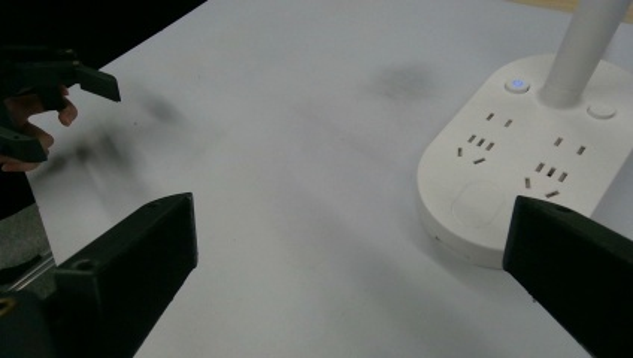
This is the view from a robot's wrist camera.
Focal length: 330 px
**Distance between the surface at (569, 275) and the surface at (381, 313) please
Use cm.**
Approximately 14.3 cm.

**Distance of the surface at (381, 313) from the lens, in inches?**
It's 7.9 in away.

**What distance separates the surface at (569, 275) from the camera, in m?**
0.073 m from the camera.

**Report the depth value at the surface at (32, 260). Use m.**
It's about 1.212 m away.

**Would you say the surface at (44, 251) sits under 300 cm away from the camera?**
yes

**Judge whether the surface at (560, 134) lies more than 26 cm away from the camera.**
no

